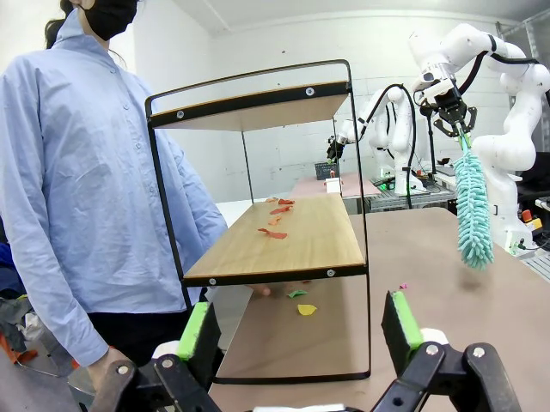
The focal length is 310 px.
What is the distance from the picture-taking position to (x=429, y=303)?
18.77 inches

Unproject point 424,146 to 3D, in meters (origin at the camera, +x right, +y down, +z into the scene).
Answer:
(1.566, -0.681, 2.981)

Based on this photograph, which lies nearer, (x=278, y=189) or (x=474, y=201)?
(x=474, y=201)

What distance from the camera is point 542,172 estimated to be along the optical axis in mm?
1932

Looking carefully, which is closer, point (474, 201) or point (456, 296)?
point (456, 296)

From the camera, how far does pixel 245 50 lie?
3.366m

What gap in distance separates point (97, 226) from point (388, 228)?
765 millimetres

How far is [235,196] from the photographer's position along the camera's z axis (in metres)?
3.733

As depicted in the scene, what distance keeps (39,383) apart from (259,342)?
199.4cm

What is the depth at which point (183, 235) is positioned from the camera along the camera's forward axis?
0.640 meters

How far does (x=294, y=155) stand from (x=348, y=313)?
3.195m

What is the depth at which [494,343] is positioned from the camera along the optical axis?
0.331 metres

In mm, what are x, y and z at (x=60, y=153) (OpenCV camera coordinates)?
(-324, -87, 387)

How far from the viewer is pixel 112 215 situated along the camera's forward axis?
45.0 centimetres

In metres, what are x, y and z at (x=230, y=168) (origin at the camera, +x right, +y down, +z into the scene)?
(-0.527, -0.502, 3.649)

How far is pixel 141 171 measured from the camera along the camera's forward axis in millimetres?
526

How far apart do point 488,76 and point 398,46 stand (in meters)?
1.314

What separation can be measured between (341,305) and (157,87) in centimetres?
216.2

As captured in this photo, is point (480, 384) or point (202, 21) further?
point (202, 21)

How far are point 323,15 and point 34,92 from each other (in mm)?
3681

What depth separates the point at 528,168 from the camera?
721 mm

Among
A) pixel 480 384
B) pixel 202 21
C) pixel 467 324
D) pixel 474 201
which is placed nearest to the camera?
pixel 480 384

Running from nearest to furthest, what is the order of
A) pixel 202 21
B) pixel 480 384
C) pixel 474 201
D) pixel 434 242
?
pixel 480 384, pixel 474 201, pixel 434 242, pixel 202 21
